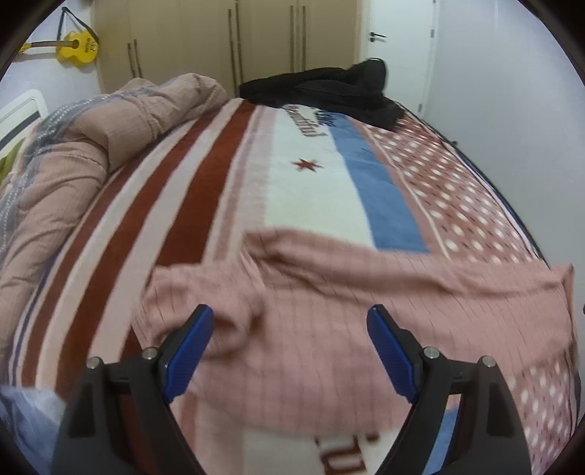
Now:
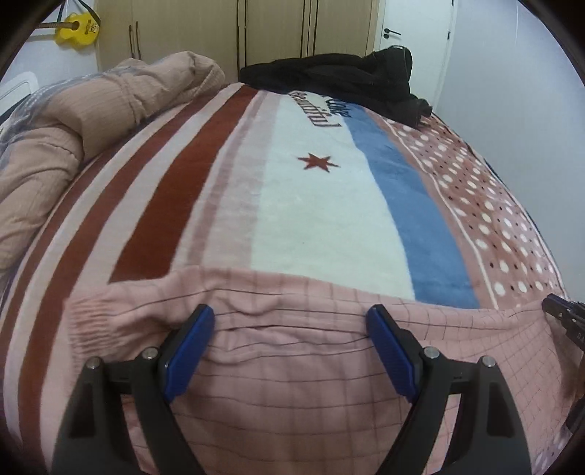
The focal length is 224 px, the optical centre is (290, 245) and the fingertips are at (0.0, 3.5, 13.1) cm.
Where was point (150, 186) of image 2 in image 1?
[182, 187]
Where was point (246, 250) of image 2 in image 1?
[261, 226]
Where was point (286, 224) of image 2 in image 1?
[287, 208]
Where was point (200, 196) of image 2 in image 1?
[224, 193]
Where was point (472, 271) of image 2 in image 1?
[424, 232]
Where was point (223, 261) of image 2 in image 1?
[245, 236]
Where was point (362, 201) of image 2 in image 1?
[340, 191]
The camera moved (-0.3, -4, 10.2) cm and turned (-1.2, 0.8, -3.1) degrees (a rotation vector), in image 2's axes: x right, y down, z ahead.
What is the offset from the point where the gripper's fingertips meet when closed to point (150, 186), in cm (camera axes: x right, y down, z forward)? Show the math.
In image 1: (182, 187)
Lens distortion: too large to triangulate
Depth by eye ≈ 25.9 cm
Right of the camera ≈ -19.4 cm
Down from the camera ≈ -8.3 cm
From the fingertips = (right, down, depth) - fingertips = (-19.4, -8.3, 25.9) - (0.0, 3.5, 13.1) = (-19.4, -11.8, 12.8) cm
Between the fingers? no
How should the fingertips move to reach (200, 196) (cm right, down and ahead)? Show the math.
In image 1: (224, 193)
Lens distortion: too large to triangulate
Depth by eye ≈ 23.8 cm
Right of the camera ≈ -10.3 cm
Down from the camera ≈ -5.7 cm
From the fingertips = (right, down, depth) - fingertips = (-10.3, -5.7, 23.8) - (0.0, 3.5, 13.1) = (-10.3, -9.2, 10.7) cm
Between the fingers? no
